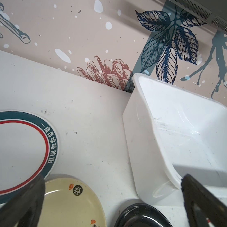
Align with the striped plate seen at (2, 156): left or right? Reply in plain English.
I'm going with left.
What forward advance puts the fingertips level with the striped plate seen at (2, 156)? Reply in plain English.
About 134 mm, forward only.
